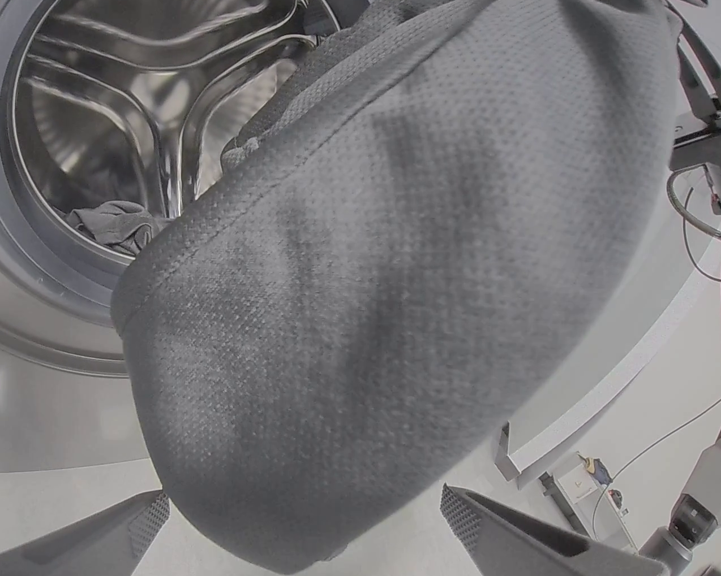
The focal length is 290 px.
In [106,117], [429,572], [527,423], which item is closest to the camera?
[106,117]

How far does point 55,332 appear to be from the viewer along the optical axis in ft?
0.486

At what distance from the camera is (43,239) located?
0.421 feet

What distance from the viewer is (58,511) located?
0.173 meters

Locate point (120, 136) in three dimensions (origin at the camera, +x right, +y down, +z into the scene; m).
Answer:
(-0.322, -0.236, 0.316)

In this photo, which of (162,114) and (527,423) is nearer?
(162,114)

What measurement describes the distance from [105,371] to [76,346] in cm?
4.2

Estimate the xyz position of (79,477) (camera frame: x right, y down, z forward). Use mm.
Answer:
(-378, 249, 228)

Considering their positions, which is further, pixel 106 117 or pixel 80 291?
pixel 106 117

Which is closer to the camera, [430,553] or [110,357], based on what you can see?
[110,357]

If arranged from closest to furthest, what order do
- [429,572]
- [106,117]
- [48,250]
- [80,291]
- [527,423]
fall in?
1. [48,250]
2. [80,291]
3. [106,117]
4. [429,572]
5. [527,423]

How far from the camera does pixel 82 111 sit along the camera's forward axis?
0.260m

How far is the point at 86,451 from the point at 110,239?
27.4cm

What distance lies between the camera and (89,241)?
0.649 ft

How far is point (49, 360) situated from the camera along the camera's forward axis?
0.150 metres

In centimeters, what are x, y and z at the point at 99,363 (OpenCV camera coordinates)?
(-22.9, 5.9, 18.9)

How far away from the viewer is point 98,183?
13.20 inches

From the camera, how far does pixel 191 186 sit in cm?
43.8

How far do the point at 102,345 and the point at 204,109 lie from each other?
36.7cm

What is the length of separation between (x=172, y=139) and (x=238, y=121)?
0.113 meters

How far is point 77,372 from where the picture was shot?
0.570ft

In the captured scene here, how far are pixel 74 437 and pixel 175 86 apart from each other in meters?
0.474

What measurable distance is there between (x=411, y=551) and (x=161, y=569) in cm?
60.6
